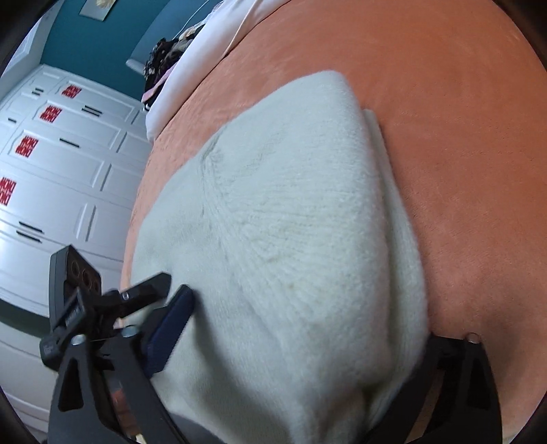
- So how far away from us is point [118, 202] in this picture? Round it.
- 123 centimetres
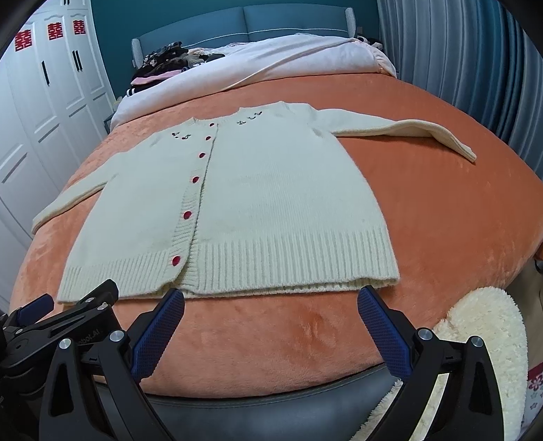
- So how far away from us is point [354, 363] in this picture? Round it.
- 15 centimetres
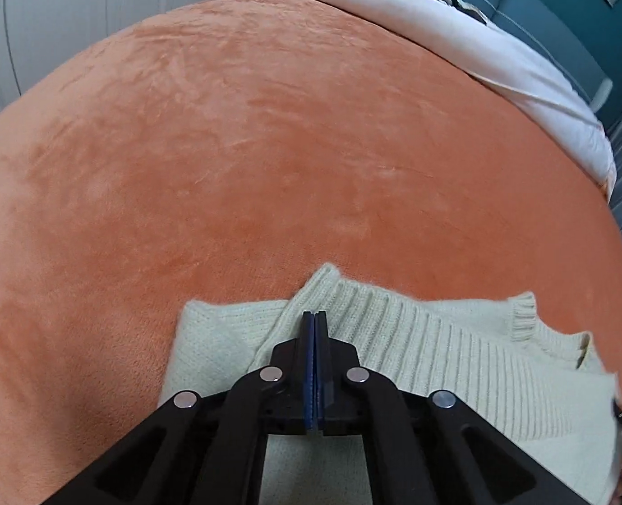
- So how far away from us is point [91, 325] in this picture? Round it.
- 9 centimetres
